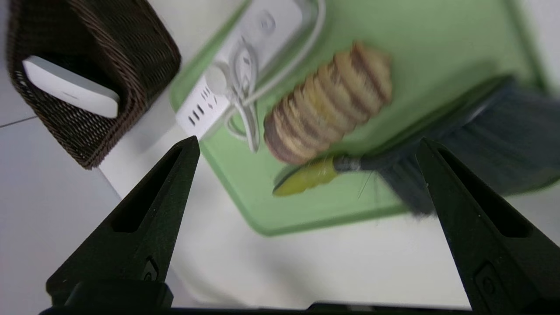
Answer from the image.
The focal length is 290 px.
Input: the ridged tan roll, width
No need to be exact.
Output: 6 centimeters
Input: If I'm looking through this camera, how far away is the white power strip? No need to be exact.
Output: 25 centimeters
Input: How far does the ridged tan roll extend at its longest? No need to be exact.
Output: 15 centimeters
Input: From the camera, how far is the ridged tan roll? No need to be exact.
Output: 24 centimeters
